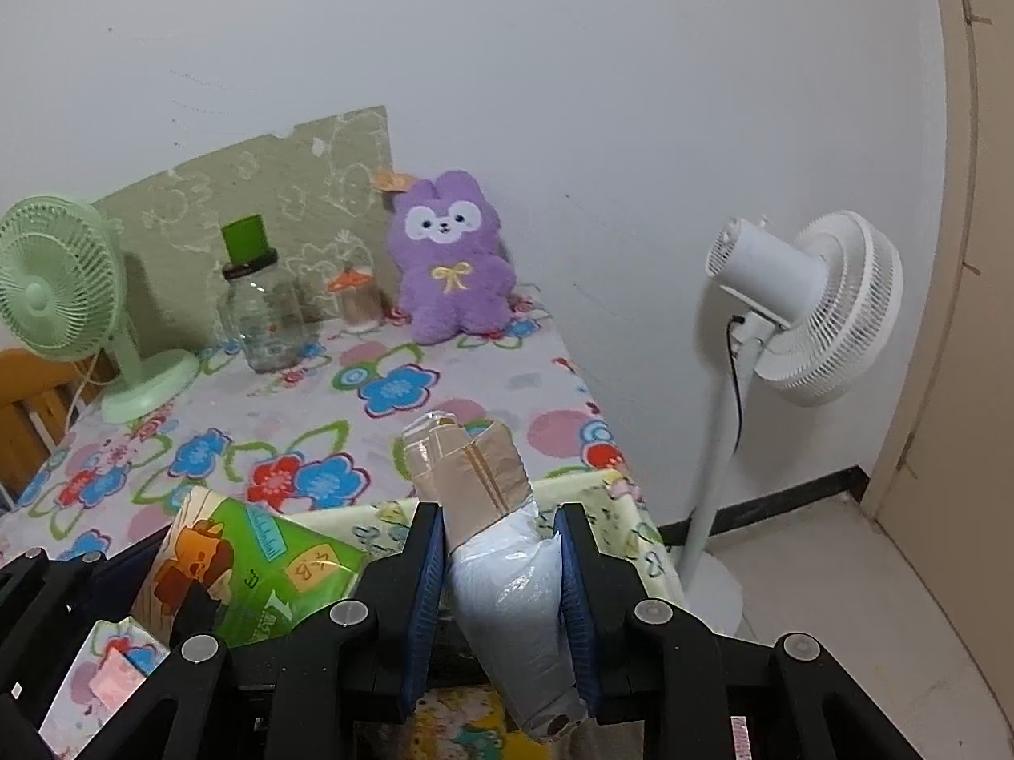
The purple plush bunny at (442, 241) has a width of 11.9 centimetres.
The depth of the green desk fan at (82, 277) is 38.6 centimetres.
The segment joining the white floor fan at (824, 295) and the purple plush bunny at (442, 241) has a length of 48.6 centimetres.
In camera coordinates, the purple plush bunny at (442, 241) has a depth of 54.3 centimetres.
